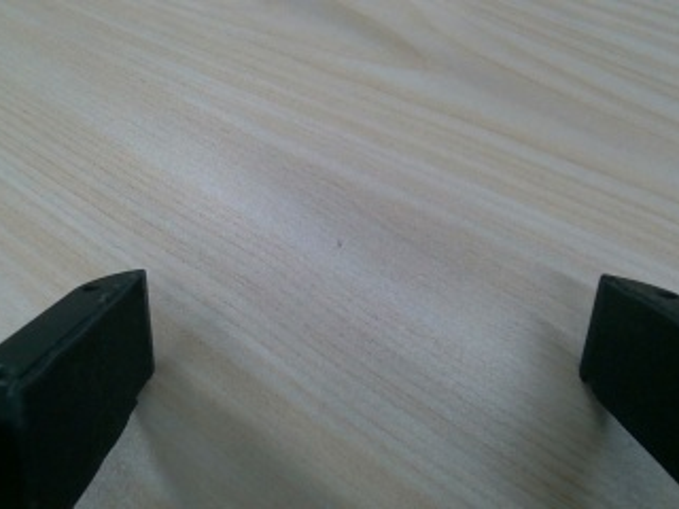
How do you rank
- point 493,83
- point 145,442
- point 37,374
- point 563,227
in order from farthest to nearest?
point 493,83 > point 563,227 > point 145,442 > point 37,374

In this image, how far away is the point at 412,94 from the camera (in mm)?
137

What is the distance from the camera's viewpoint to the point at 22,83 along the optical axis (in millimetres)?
133

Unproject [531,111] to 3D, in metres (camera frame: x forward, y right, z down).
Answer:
(0.135, 0.055, -0.041)

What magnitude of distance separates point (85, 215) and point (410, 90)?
3.80 inches

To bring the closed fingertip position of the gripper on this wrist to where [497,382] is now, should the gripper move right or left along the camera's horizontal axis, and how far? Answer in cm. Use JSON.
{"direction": "right", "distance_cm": 3.0}

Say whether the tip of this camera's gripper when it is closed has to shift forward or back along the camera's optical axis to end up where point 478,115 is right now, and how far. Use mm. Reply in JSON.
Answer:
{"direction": "forward", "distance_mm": 21}

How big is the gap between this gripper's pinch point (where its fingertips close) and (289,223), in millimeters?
22

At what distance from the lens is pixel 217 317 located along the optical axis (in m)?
0.104

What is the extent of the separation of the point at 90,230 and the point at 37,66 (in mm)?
64

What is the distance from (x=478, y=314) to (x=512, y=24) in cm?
10.4

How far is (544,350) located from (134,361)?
84 mm

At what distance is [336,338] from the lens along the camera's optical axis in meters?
0.103

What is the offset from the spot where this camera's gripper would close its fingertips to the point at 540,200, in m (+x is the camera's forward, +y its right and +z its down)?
(0.009, 0.048, -0.020)

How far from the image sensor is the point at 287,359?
0.100m

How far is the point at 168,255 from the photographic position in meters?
0.110

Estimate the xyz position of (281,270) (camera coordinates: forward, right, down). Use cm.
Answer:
(10.9, -1.4, 0.4)

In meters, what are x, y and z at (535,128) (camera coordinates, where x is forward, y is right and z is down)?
(0.133, 0.055, -0.036)

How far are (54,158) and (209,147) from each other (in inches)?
1.65

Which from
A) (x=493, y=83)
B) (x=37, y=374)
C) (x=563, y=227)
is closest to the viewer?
(x=37, y=374)

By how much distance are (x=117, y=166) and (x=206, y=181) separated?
2.5cm

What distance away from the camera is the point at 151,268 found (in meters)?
0.108

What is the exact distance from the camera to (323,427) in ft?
0.309

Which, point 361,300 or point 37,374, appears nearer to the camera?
point 37,374

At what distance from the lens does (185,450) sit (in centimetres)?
9.1

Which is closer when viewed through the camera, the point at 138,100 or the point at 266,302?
the point at 266,302

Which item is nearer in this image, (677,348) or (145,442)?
(677,348)
